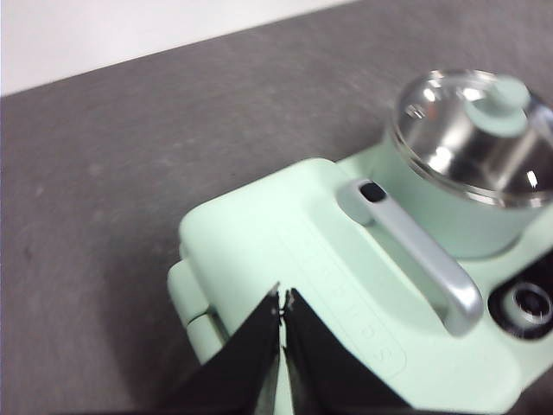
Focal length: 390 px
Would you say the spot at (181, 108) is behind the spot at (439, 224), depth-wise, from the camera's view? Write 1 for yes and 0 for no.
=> 1
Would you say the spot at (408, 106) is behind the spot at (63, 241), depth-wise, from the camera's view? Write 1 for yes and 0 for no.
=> 0
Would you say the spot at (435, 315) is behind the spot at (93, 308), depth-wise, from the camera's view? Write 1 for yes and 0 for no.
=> 0
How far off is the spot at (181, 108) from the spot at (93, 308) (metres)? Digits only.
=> 0.299
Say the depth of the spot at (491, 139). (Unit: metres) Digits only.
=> 0.320
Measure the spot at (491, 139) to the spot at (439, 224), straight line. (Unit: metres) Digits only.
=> 0.079
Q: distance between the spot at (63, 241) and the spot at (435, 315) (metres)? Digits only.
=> 0.372
